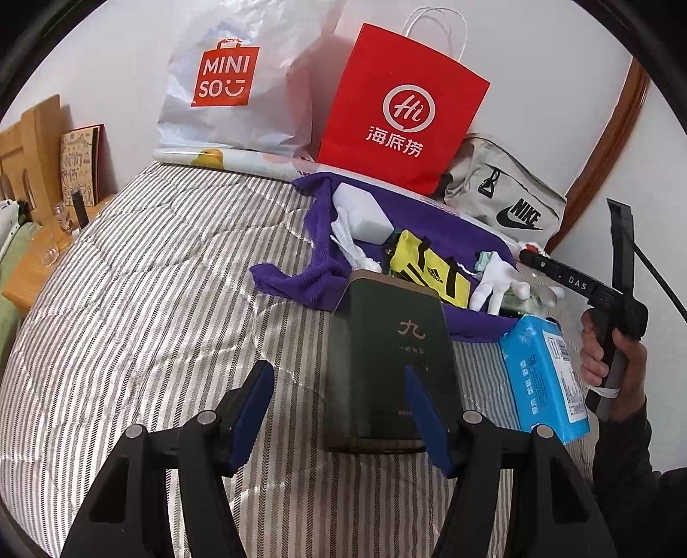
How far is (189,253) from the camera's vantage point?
23.0cm

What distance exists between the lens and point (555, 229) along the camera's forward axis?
0.457 meters

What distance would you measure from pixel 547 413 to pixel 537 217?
1.431ft

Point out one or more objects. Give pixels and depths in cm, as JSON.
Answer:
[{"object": "white plastic bag", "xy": [232, 81], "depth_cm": 23.4}, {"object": "red paper bag", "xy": [399, 107], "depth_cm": 32.5}, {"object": "rolled mat", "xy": [214, 159], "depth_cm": 30.5}, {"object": "blue tissue pack", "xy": [541, 377], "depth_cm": 20.6}, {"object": "striped bedcover", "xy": [150, 300], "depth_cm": 18.3}, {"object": "dark green box", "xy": [386, 343], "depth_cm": 15.6}]

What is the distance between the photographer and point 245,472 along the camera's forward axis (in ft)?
0.442

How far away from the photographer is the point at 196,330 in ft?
0.608

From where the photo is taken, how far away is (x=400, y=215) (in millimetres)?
366

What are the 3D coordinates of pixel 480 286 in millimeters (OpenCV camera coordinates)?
(188, -16, 318)

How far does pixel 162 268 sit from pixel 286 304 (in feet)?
0.414

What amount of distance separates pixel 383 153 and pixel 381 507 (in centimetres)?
46.3

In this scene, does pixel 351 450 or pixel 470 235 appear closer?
pixel 351 450

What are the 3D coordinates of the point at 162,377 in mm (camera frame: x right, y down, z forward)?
(-127, 57, 153)

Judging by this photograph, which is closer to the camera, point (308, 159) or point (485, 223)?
point (308, 159)

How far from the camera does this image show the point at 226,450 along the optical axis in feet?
0.208

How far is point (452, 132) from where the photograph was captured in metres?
0.352

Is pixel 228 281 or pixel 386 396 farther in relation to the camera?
pixel 228 281

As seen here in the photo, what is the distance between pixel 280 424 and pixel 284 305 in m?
0.103

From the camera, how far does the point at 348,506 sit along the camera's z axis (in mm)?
138
